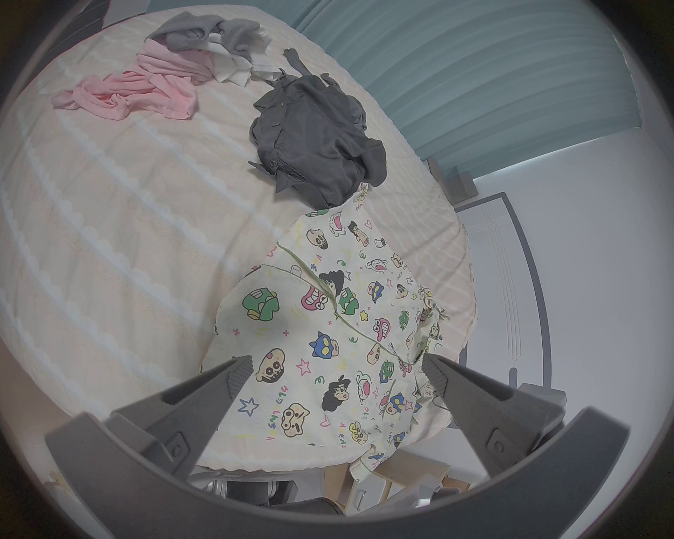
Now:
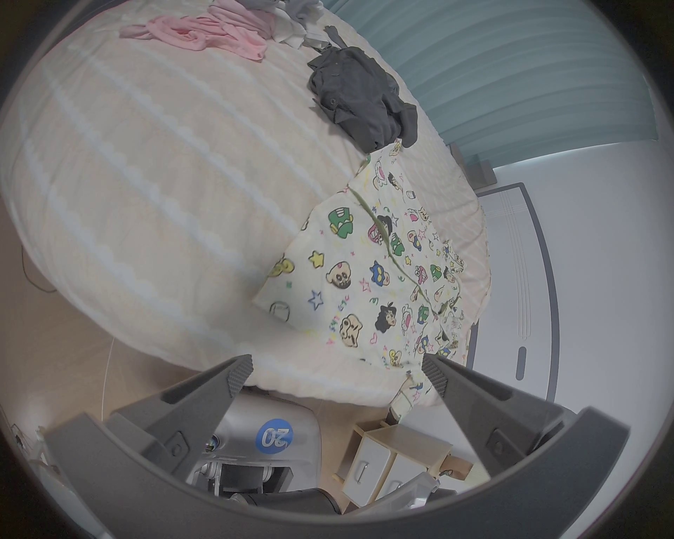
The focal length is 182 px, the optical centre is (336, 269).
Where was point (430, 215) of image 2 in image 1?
[405, 257]
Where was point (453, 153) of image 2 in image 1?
[431, 168]
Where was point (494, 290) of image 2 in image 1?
[480, 311]
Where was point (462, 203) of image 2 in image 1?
[442, 228]
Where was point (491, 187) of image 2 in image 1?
[472, 199]
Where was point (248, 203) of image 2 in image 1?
[178, 324]
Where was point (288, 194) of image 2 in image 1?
[221, 300]
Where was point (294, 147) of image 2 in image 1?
[226, 234]
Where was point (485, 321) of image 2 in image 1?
[473, 345]
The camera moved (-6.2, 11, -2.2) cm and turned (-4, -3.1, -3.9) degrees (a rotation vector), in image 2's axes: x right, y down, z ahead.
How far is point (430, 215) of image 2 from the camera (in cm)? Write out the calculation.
Match in image 1: (405, 257)
Lens distortion: too large to triangulate
Depth by eye ≈ 50.1 cm
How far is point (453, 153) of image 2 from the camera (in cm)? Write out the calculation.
Match in image 1: (431, 168)
Lens distortion: too large to triangulate
Depth by eye ≈ 116.2 cm
